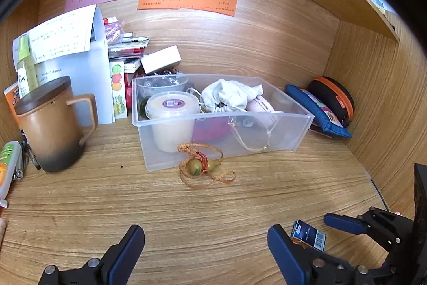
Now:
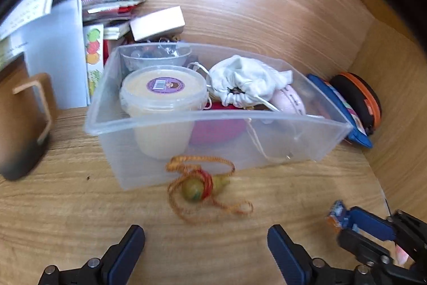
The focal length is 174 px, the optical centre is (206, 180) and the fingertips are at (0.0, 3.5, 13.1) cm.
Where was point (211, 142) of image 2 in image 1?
[206, 139]
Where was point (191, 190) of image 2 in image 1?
[193, 167]
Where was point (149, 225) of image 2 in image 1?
[167, 191]
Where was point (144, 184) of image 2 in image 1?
[162, 168]
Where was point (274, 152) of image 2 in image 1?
[253, 145]
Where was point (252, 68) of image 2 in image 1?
[229, 87]
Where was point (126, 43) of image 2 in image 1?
[138, 76]
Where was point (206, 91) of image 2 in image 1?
[199, 106]
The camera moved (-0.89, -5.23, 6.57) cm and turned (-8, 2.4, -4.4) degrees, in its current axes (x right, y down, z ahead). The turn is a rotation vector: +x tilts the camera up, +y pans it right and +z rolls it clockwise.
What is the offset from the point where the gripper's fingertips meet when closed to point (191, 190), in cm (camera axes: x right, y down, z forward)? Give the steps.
Same point in image 1: (193, 167)
Lens distortion: small
Corrected for the turn = (193, 167) rotated by (8, -2.4, 4.4) degrees = (187, 141)
Parallax in y = 141 - 190 = -49 px
Pixels from centre = 141 - 180 = -39 px
Depth = (focal length × move down - pixels from centre × move ahead) / parallax = (174 × (-5.23) - (-39) × 6.57) / (-49) = (-910.02 - (-256.23)) / (-49) = -653.79 / (-49) = 13.3 cm
Right of the camera = (x - centre x) × depth / focal length = (191 - 206) × 13.3 / 174 = -1.1 cm
Down from the camera = (y - centre y) × depth / focal length = (190 - 180) × 13.3 / 174 = 0.8 cm
From the fingertips = (right, down, depth) - fingertips = (-1.1, 0.8, 13.3) - (0.0, 3.5, 13.1) = (-1.1, -2.7, 0.2) cm
If I closed now, would that point be between the fingertips? no
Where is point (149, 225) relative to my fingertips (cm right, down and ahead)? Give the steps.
Same point in image 1: (167, 191)
Lens distortion: small
Corrected for the turn = (167, 191) rotated by (8, -2.4, 4.4) degrees = (159, 163)
Parallax in y = 163 - 225 = -62 px
Pixels from centre = 163 - 180 = -17 px
Depth = (focal length × move down - pixels from centre × move ahead) / parallax = (174 × (-5.23) - (-17) × 6.57) / (-62) = (-910.02 - (-111.69)) / (-62) = -798.33 / (-62) = 12.9 cm
Right of the camera ≈ -4.5 cm
Down from the camera ≈ 3.5 cm
From the fingertips = (right, down, depth) - fingertips = (-4.5, 3.5, 12.9) - (0.0, 3.5, 13.1) = (-4.5, 0.0, -0.2) cm
If I closed now, would that point be between the fingertips? maybe
